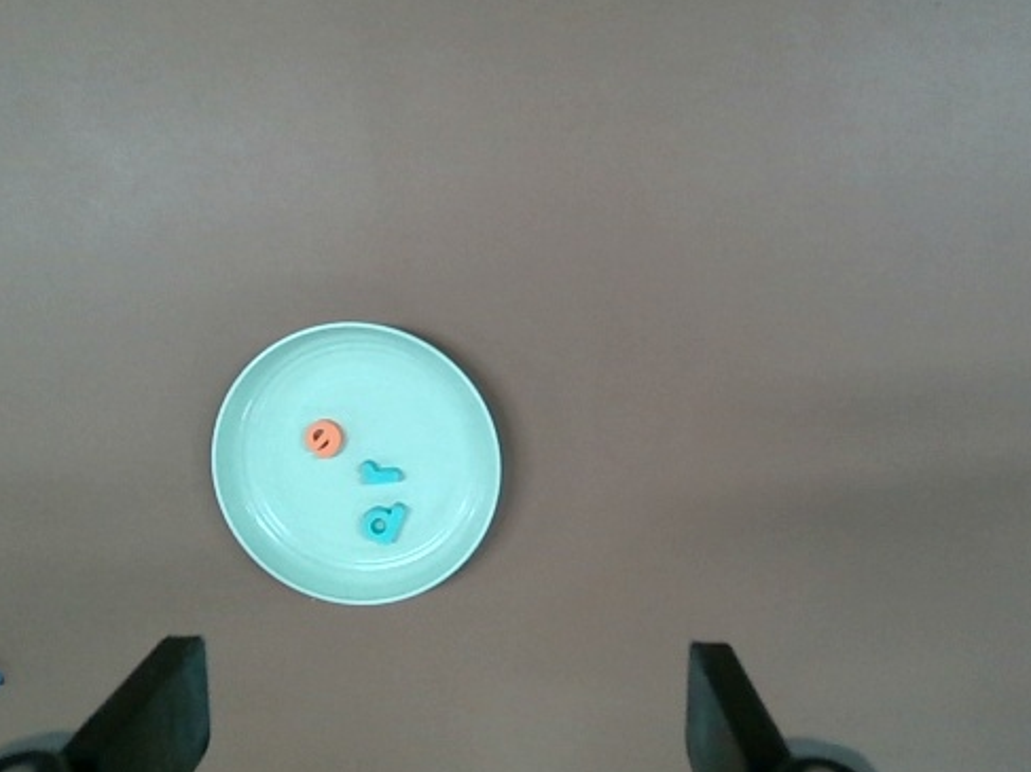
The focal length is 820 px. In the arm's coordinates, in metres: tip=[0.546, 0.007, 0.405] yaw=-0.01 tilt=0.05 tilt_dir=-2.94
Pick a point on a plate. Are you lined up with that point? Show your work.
Plate: at (350, 529)
Spot straight below the gripper: (514, 374)
Gap right in the image ≈ -0.119 m
Gap up in the image ≈ -0.110 m
Image right, in the arm's axes = (cos(yaw), sin(yaw)) = (cos(-0.01), sin(-0.01)) = (1.000, -0.010)
Image up, in the arm's axes = (-sin(yaw), cos(yaw)) = (0.010, 1.000)
Move = gap right × image right + gap up × image up = -0.119 × (1.000, -0.010) + (-0.110) × (0.010, 1.000) = (-0.120, -0.109) m
New position = tip + move = (0.546, 0.007) + (-0.120, -0.109) = (0.426, -0.102) m
Distance to move = √((-0.120)² + (-0.109)²) = 0.162 m
Lined up (within 0.02 m)? 0.162 ≥ 0.02, so no
